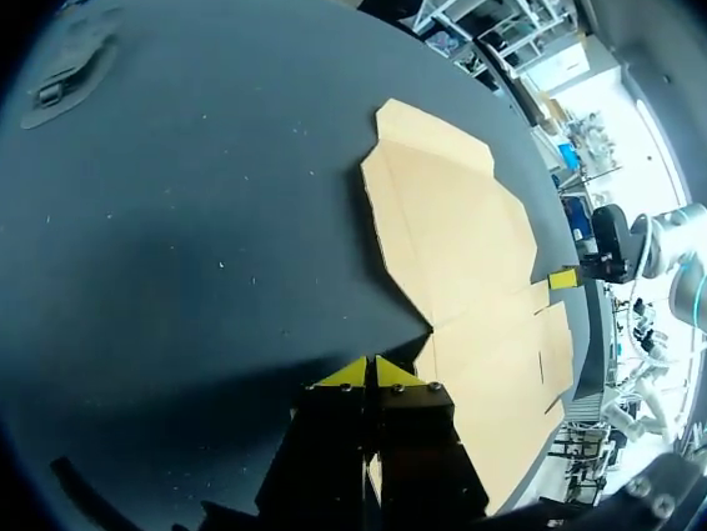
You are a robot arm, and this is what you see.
depth from camera for the cardboard @ (461, 229)
Roughly is fine. Spell it out.

Two hundred three millimetres.

what is distance of the point at (251, 276) to the camera
Roughly is fine. Spell it out.

One hundred ten millimetres.

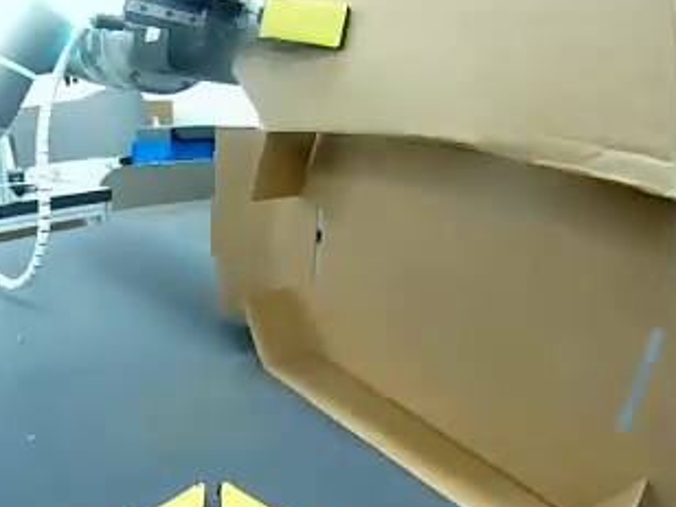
depth from camera for the box @ (497, 240)
Roughly is fine. Spell it out.

One hundred eighty-nine millimetres.

what is distance of the point at (538, 69) to the camera
Roughly is fine. Spell it out.

One hundred thirty-four millimetres.

